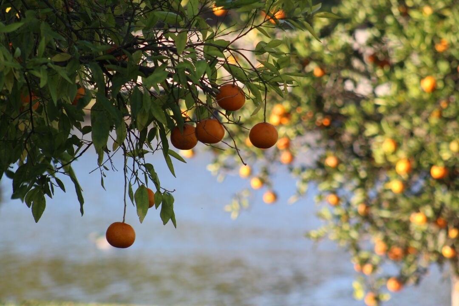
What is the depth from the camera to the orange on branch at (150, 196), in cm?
532.0
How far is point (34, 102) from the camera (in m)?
5.383
